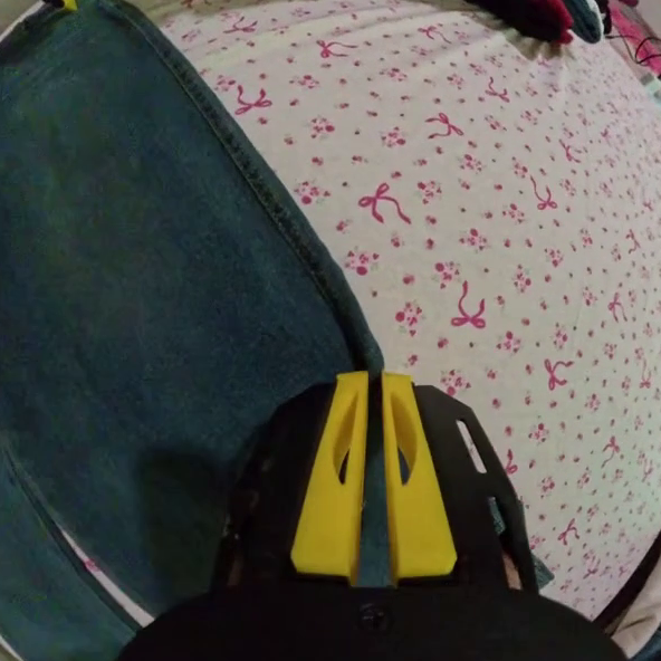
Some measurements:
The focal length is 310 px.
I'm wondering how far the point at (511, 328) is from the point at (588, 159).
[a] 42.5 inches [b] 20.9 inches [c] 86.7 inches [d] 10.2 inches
[d] 10.2 inches

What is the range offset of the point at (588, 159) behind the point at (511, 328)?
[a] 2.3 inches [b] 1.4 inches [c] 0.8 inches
[b] 1.4 inches

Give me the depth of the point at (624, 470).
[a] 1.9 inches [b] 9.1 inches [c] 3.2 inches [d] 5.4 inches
[b] 9.1 inches

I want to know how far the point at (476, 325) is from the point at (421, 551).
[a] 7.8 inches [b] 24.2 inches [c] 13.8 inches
[a] 7.8 inches

